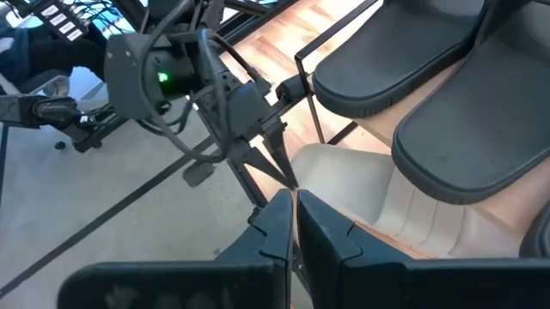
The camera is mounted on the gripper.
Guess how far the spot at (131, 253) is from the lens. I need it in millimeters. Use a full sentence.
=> From where the picture was taken, the spot at (131, 253) is about 1414 millimeters away.
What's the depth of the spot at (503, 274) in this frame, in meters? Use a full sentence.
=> Seen from the camera, the spot at (503, 274) lies at a depth of 0.035 meters.
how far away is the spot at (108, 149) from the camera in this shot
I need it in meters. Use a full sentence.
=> The spot at (108, 149) lies at roughly 1.914 meters from the camera.
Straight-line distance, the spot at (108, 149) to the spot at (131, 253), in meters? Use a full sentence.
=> distance from the spot at (108, 149) to the spot at (131, 253) is roughly 0.839 meters
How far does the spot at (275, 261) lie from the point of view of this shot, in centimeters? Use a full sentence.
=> Relative to the camera, the spot at (275, 261) sits at a depth of 5.7 centimeters.
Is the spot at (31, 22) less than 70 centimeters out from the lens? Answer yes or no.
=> no
